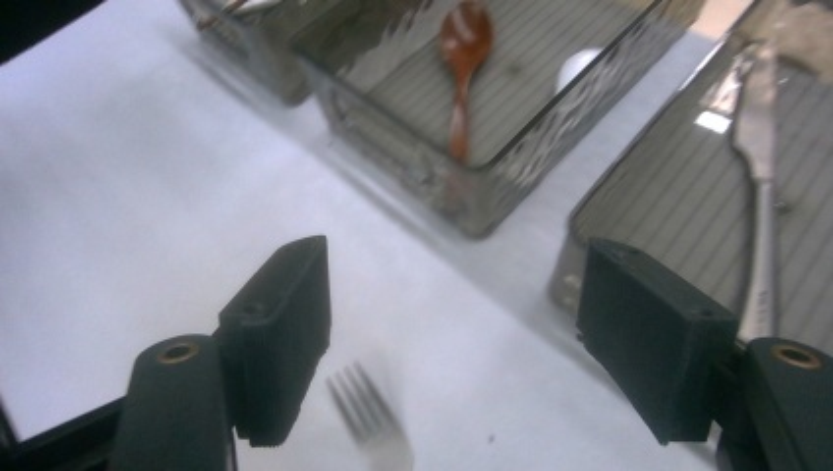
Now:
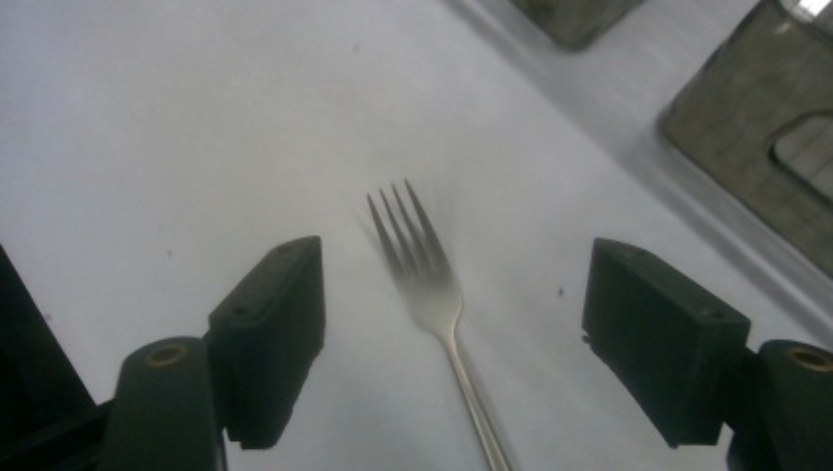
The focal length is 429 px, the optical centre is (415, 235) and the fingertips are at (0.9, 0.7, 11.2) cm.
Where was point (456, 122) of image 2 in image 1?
[396, 305]
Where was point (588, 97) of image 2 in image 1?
[495, 273]
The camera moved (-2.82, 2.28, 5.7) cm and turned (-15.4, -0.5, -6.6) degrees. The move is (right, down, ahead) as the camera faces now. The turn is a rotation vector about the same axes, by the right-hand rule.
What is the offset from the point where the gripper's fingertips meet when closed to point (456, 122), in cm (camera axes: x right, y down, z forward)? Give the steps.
Match in image 1: (396, 305)
Lens distortion: small
Corrected for the turn = (396, 305) rotated by (15.4, 0.5, 6.6) degrees = (399, 187)
Disparity in y = 187 − 122 = 65 px
Pixels from centre = 187 − 235 = -48 px
Depth = (focal length × move down − pixels from centre × move ahead) / disparity = (429 × 2.28 − (-48) × 5.7) / 65 = (978.12 − (-273.6)) / 65 = 1251.72 / 65 = 19.3 cm
Right of the camera = (x − centre x) × depth / focal length = (456 − 415) × 19.3 / 429 = 1.8 cm
Down from the camera = (y − centre y) × depth / focal length = (122 − 235) × 19.3 / 429 = -5.1 cm
Offset = (right, down, depth) − fingertips = (1.8, -5.1, 19.3) − (0.9, 0.7, 11.2) = (0.9, -5.8, 8.1) cm
Between the fingers? no
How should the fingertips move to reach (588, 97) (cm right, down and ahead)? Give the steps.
Match in image 1: (495, 273)
Lens distortion: small
Corrected for the turn = (495, 273) rotated by (15.4, 0.5, 6.6) degrees = (501, 166)
Disparity in x = 501 − 588 = -87 px
Pixels from centre = 501 − 415 = 86 px
Depth = (focal length × move right − pixels from centre × move ahead) / disparity = (429 × (-2.82) − 86 × 5.7) / (-87) = (-1209.78 − 490.2) / (-87) = -1699.98 / (-87) = 19.5 cm
Right of the camera = (x − centre x) × depth / focal length = (588 − 415) × 19.5 / 429 = 7.9 cm
Down from the camera = (y − centre y) × depth / focal length = (97 − 235) × 19.5 / 429 = -6.3 cm
Offset = (right, down, depth) − fingertips = (7.9, -6.3, 19.5) − (0.9, 0.7, 11.2) = (7.0, -7.0, 8.3) cm
Between the fingers? no
